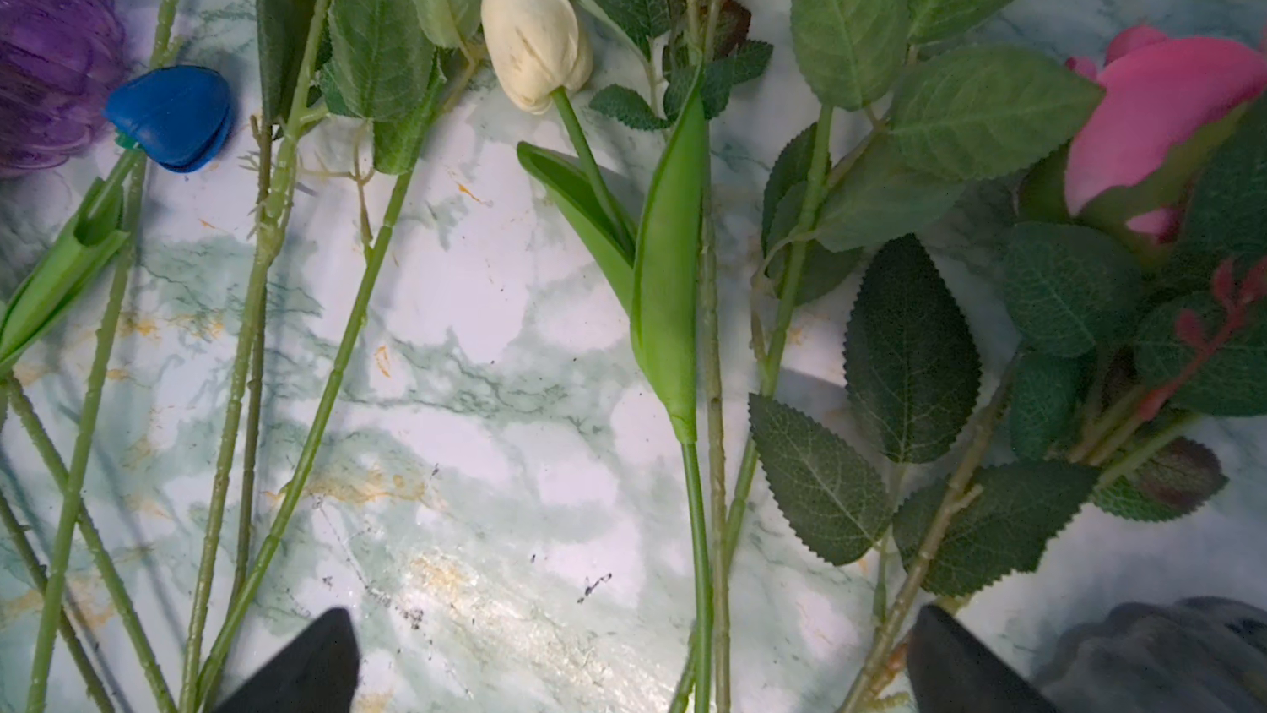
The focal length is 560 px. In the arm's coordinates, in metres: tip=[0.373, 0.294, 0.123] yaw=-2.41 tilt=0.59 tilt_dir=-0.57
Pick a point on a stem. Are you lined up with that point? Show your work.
Stem: at (560, 97)
Where the gripper would land: (674, 503)
Error right in the image ≈ -0.038 m
Error up in the image ≈ 0.133 m
Image right, in the arm's axes = (cos(yaw), sin(yaw)) = (cos(-2.41), sin(-2.41)) = (-0.744, -0.668)
Image up, in the arm's axes = (-sin(yaw), cos(yaw)) = (0.668, -0.744)
Move = error right * image right + error up * image up = -0.038 * (-0.744, -0.668) + 0.133 * (0.668, -0.744) = (0.117, -0.074) m
New position = tip + move = (0.373, 0.294) + (0.117, -0.074) = (0.490, 0.220) m
Length of the move = sqrt(0.117^2 + (-0.074)^2) = 0.138 m
Lined up (within 0.02 m)? 0.138 >= 0.02, so no
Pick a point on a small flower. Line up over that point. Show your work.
Small flower: at (538, 40)
Where the gripper would land: (674, 503)
Error right in the image ≈ -0.043 m
Error up in the image ≈ 0.147 m
Image right, in the arm's axes = (cos(yaw), sin(yaw)) = (cos(-2.41), sin(-2.41)) = (-0.744, -0.668)
Image up, in the arm's axes = (-sin(yaw), cos(yaw)) = (0.668, -0.744)
Move = error right * image right + error up * image up = -0.043 * (-0.744, -0.668) + 0.147 * (0.668, -0.744) = (0.130, -0.081) m
New position = tip + move = (0.373, 0.294) + (0.130, -0.081) = (0.503, 0.213) m
Length of the move = sqrt(0.130^2 + (-0.081)^2) = 0.153 m
Lined up already (within 0.02 m)? 0.153 >= 0.02, so no
